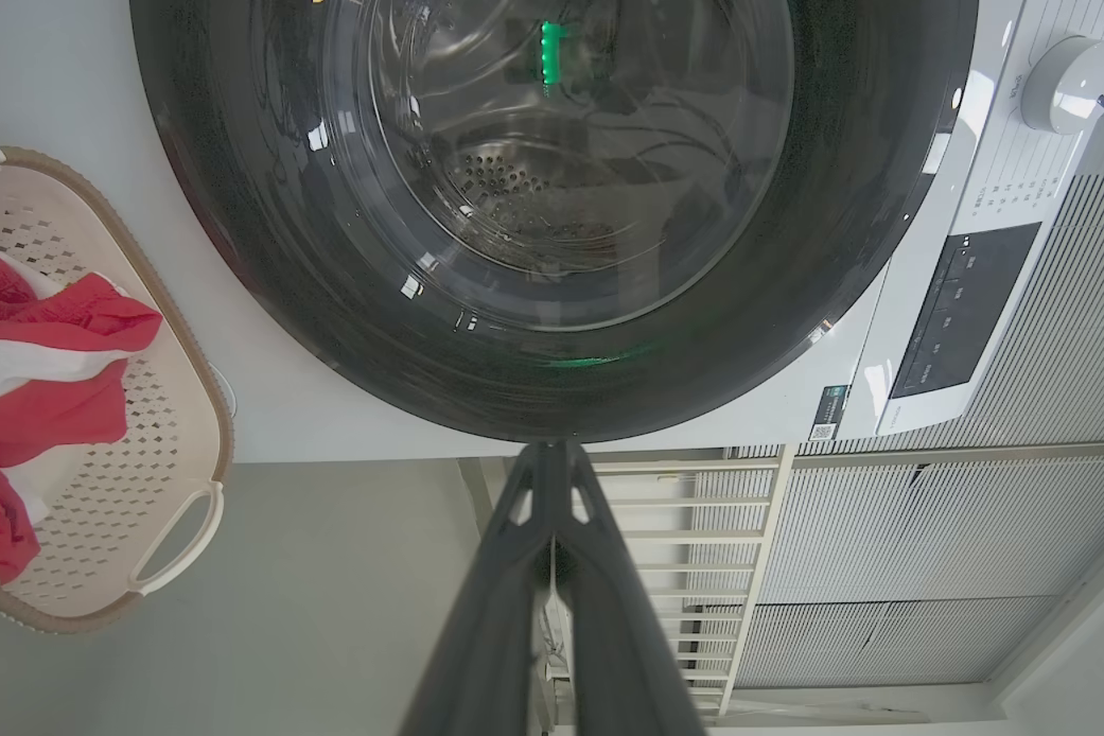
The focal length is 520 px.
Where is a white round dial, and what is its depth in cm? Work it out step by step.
Location: (1075, 77)
Edges: (1064, 134), (1081, 37)
Size in pixels = sqrt((1081 - 1064)^2 + (134 - 37)^2) = 98 px
Actual size: about 5.7 cm
Depth = focal length * actual size / size in pixels = 520 * 5.7 / 98 = 30.2 cm
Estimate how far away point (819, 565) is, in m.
2.095
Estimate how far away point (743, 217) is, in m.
0.374
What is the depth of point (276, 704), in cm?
81.2
